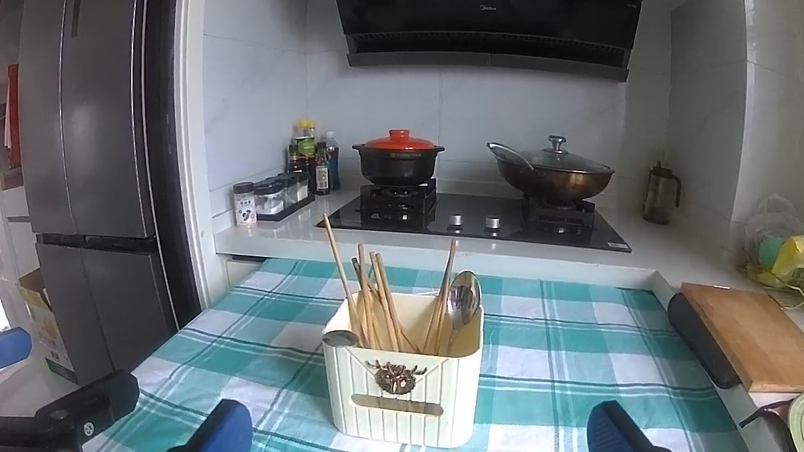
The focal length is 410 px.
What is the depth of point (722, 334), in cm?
48.2
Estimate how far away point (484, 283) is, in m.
0.81
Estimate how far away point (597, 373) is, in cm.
54.9
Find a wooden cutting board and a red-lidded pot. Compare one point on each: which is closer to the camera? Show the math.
Wooden cutting board: at (748, 314), depth ≈ 53.2 cm
Red-lidded pot: at (400, 161), depth ≈ 103.1 cm
Depths: 53.2 < 103.1
Closer to the camera: wooden cutting board
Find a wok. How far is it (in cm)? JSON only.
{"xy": [556, 176], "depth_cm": 90.6}
